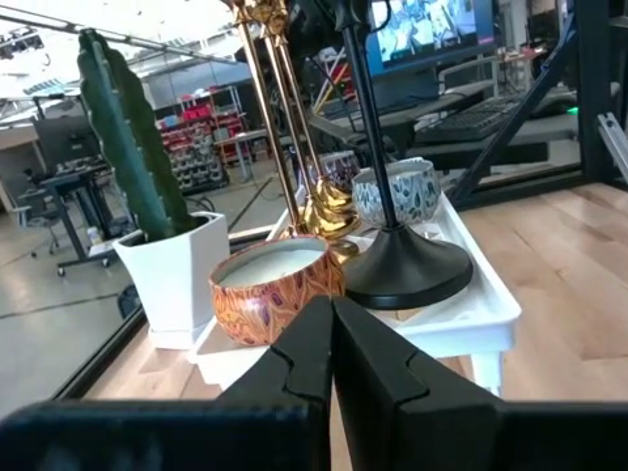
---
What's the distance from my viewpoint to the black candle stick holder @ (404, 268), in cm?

~21.3 centimeters

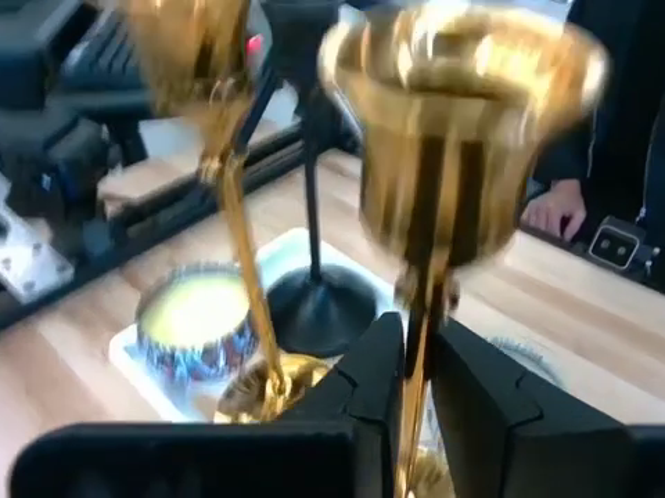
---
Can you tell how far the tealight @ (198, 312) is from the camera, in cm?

~25.6 centimeters

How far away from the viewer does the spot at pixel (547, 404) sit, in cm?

~6.0 centimeters

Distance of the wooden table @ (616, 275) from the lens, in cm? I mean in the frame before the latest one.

~42.1 centimeters

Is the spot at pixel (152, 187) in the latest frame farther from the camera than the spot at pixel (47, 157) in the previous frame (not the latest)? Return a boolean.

False

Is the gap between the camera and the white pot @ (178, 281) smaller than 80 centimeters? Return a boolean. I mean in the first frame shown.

True

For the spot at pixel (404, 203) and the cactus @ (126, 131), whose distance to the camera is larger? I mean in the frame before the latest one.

The cactus @ (126, 131)

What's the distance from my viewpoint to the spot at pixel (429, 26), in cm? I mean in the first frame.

~111.8 centimeters

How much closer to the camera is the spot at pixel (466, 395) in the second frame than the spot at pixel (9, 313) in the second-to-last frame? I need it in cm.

304.9 centimeters

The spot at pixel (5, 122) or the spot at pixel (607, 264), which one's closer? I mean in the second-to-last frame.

The spot at pixel (607, 264)

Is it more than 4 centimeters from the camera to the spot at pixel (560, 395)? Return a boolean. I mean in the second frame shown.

True

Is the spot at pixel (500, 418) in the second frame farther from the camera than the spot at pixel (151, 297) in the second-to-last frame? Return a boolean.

False

